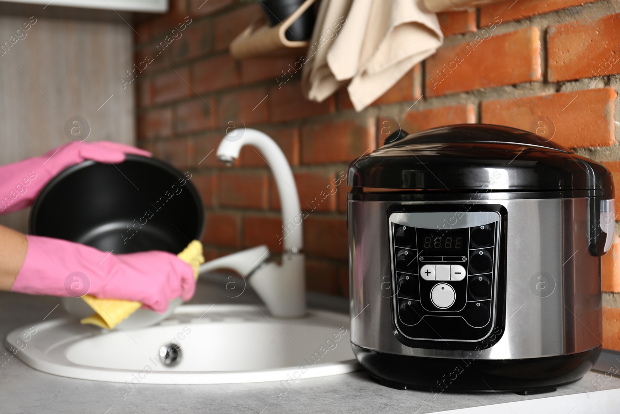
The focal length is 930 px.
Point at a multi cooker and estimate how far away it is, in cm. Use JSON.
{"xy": [477, 260], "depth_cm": 93.3}
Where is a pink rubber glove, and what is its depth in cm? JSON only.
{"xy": [104, 273], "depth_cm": 117.0}
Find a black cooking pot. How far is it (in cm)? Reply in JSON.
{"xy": [121, 207], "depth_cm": 143.0}
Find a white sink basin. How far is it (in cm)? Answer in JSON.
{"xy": [199, 344], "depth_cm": 133.4}
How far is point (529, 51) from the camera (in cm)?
113.1
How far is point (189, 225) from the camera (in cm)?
139.5
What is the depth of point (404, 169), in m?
0.944
